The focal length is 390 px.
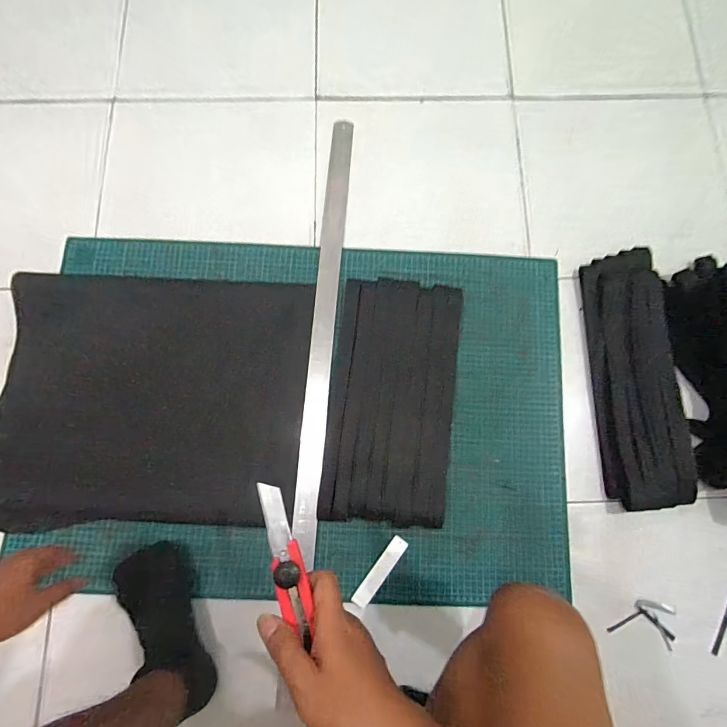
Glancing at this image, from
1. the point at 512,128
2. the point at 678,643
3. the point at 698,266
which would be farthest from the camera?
the point at 512,128

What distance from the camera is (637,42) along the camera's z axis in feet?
2.901

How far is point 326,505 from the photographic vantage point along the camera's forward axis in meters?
0.606

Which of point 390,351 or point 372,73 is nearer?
point 390,351

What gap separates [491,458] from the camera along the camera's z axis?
61.8cm

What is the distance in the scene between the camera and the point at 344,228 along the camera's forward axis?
2.473 feet

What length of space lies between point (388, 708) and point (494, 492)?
0.391 m

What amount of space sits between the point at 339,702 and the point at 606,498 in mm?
522

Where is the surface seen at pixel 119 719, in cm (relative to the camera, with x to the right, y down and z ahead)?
(-24.1, 35.6, 38.1)

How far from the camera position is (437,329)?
0.660 m

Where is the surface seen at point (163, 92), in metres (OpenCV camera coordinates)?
(-0.381, -0.518, 0.848)

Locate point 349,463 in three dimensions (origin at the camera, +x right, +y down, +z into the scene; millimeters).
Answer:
(-19, 164, 620)

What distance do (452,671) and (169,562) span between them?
0.457 m

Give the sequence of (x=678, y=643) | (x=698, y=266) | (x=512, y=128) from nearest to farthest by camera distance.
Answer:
1. (x=678, y=643)
2. (x=698, y=266)
3. (x=512, y=128)

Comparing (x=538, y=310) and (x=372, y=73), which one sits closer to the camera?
(x=538, y=310)

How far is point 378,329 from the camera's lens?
67.3 cm

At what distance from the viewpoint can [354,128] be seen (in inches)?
32.33

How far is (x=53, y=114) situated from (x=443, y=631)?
128.7 centimetres

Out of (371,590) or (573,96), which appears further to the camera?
(573,96)

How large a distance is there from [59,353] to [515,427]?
768mm

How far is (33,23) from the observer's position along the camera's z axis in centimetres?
104.6

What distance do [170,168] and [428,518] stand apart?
794mm

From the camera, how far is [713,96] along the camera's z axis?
0.796 metres
